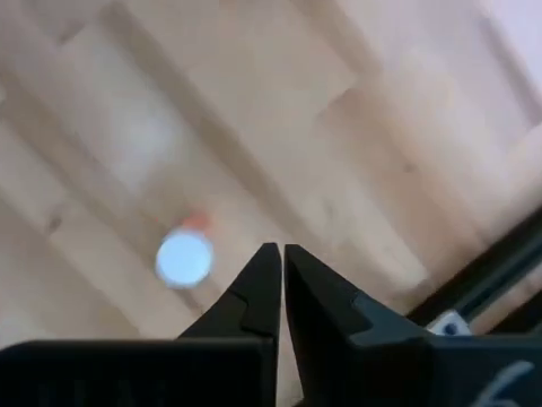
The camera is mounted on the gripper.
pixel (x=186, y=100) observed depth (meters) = 0.228
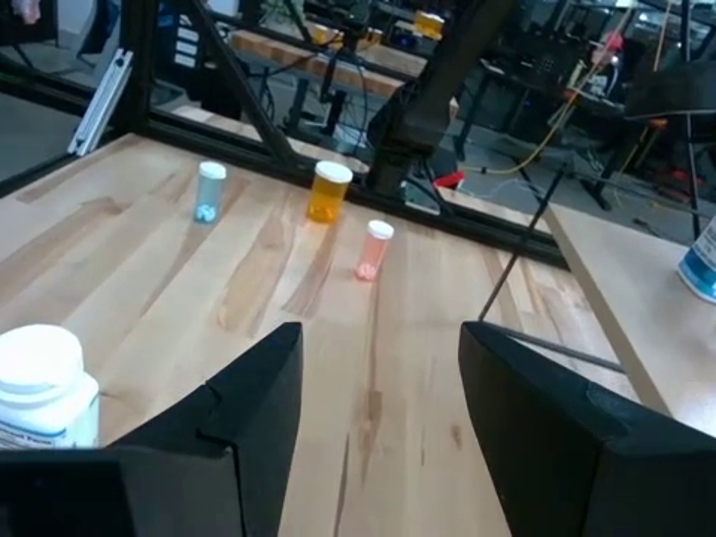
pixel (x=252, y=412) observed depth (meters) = 0.066
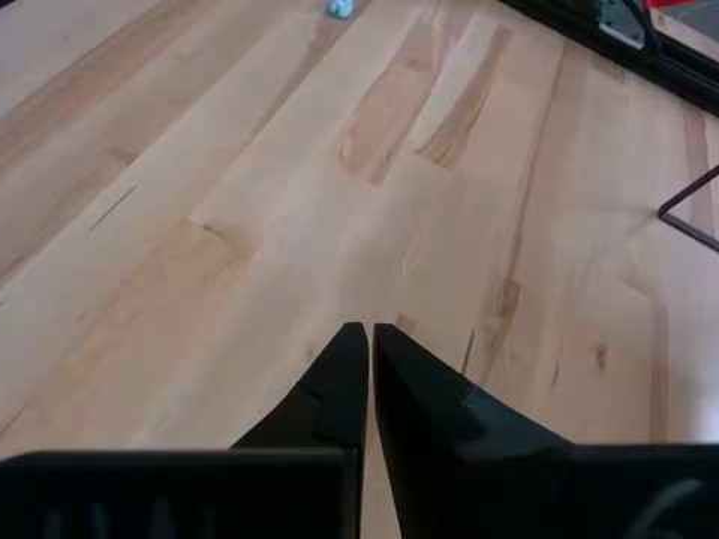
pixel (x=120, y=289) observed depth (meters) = 0.237
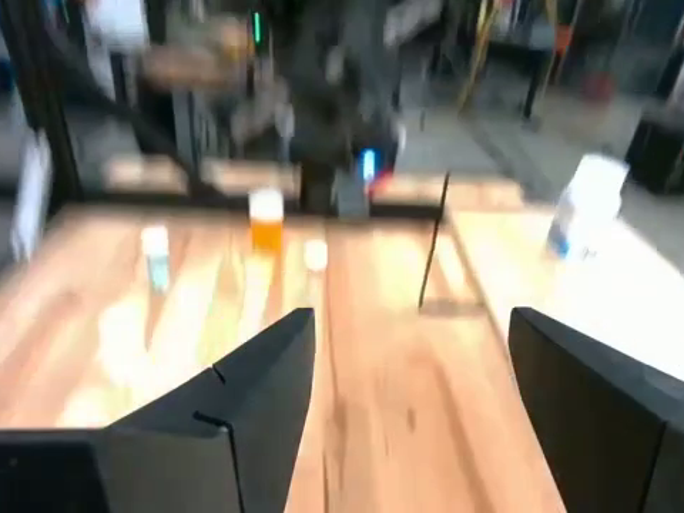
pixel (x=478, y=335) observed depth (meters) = 0.509
